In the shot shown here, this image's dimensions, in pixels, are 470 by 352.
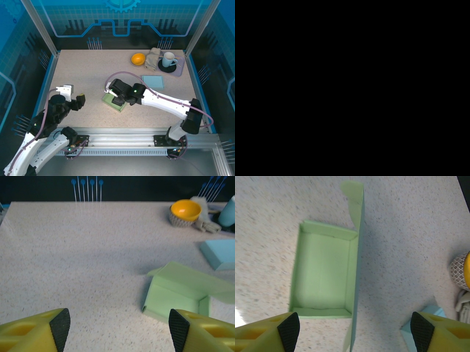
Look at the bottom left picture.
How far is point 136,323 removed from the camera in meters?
0.352

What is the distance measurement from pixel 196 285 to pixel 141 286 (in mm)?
142

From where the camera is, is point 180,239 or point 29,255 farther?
point 180,239

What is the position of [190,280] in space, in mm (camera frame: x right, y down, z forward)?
(167, 38, 324)

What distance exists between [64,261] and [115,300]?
198 millimetres

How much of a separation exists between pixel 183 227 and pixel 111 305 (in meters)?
0.460

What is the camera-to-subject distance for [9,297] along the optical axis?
35.6 cm

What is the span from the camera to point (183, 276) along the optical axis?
0.320 m

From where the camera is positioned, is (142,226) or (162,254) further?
(142,226)

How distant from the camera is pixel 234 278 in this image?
470 millimetres

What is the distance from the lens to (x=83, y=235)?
0.512 m

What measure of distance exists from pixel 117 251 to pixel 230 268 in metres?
0.392

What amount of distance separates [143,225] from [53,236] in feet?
1.133

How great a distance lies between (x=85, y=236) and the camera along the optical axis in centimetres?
51.3

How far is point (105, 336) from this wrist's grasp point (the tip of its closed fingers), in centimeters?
27.0

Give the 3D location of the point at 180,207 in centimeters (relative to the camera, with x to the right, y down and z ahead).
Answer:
(26.1, -23.4, 58.7)

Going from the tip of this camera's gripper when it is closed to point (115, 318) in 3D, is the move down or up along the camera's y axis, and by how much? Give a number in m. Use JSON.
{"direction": "down", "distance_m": 0.102}

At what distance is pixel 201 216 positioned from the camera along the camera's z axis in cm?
58.1

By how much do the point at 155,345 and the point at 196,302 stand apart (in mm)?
175

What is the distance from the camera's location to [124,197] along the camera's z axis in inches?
26.17

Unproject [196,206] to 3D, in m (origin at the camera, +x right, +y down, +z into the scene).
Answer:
(0.312, -0.225, 0.556)

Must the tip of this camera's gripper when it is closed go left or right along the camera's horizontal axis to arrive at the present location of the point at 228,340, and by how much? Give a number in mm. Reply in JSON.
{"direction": "right", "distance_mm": 42}

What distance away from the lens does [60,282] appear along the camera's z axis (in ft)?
1.295

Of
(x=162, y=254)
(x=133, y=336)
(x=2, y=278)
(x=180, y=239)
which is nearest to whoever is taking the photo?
(x=133, y=336)

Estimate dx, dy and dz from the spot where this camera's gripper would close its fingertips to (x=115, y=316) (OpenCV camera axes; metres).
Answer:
(-0.007, 0.098, 0.263)

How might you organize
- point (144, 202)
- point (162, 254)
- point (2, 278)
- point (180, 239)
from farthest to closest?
point (144, 202)
point (180, 239)
point (162, 254)
point (2, 278)

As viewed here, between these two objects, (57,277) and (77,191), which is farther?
(77,191)
